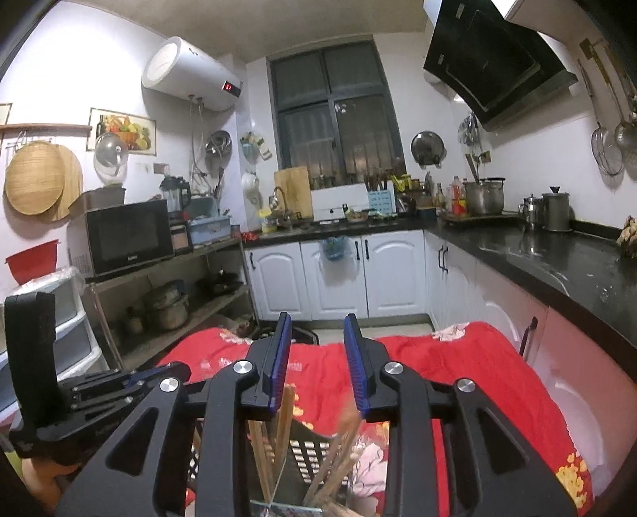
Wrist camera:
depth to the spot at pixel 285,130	7 feet.
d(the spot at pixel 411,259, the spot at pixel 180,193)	5 feet.
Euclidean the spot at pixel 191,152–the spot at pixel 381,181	5 feet.
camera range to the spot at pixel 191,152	5 feet.
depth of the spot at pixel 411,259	5 feet.
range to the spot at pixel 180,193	4 feet.
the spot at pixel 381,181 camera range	6 feet.
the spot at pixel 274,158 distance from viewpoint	7 feet.
